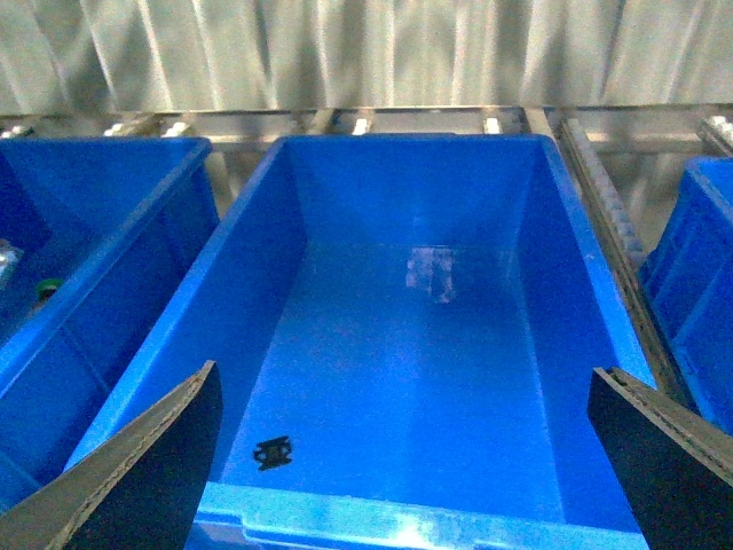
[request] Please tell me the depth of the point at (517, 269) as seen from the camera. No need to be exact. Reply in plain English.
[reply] Looks like 65cm.
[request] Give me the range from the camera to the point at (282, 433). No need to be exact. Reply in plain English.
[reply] The camera is 46cm from the point at (282, 433).
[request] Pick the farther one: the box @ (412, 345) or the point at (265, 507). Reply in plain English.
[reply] The farther one is the box @ (412, 345).
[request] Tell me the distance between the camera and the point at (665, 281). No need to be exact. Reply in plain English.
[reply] Roughly 53cm from the viewpoint.
